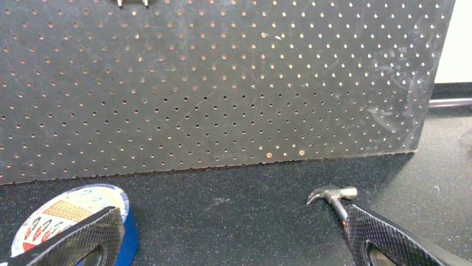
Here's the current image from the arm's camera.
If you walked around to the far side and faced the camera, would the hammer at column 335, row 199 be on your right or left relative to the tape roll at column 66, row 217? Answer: left
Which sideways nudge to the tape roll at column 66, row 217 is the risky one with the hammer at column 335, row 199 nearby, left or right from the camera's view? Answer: right
